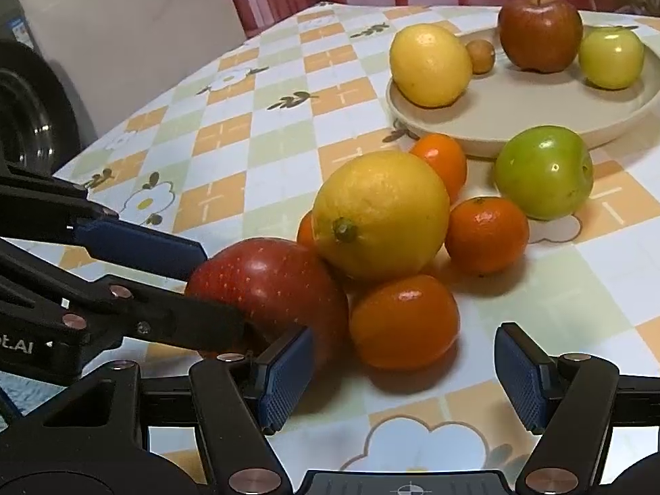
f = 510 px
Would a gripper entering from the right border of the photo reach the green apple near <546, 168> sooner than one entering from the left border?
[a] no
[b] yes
[b] yes
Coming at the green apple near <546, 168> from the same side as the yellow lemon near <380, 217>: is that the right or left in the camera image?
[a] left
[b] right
[a] left
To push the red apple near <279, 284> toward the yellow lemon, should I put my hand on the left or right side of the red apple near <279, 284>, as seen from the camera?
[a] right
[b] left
[b] left
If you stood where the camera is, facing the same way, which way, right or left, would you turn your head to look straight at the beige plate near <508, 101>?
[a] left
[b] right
[b] right
